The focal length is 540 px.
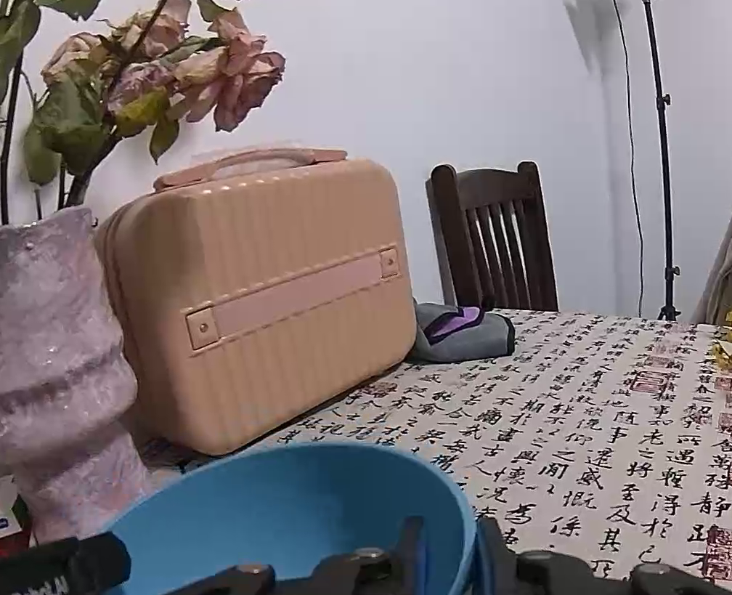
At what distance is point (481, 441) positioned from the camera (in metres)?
0.43

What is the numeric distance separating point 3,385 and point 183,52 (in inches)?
9.41

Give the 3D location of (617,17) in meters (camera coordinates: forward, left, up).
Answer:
(1.585, -0.820, 1.040)

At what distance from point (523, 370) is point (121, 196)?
0.48 m

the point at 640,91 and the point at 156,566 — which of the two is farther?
the point at 640,91

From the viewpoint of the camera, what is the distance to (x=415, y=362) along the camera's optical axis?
65.0 cm

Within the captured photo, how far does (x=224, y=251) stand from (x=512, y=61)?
1078mm

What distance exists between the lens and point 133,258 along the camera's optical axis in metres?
0.42

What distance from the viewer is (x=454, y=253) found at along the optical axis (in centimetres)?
98.0

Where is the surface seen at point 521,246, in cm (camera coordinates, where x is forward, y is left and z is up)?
(118.6, -34.4, 12.1)

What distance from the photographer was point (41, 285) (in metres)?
0.30

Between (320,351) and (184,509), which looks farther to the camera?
(320,351)

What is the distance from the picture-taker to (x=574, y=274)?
61.72 inches

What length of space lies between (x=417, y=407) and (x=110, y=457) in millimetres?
291

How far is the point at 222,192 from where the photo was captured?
447 mm

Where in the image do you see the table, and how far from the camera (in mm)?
(702, 460), 334 mm

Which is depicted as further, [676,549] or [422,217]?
[422,217]

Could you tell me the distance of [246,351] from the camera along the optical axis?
46.7cm
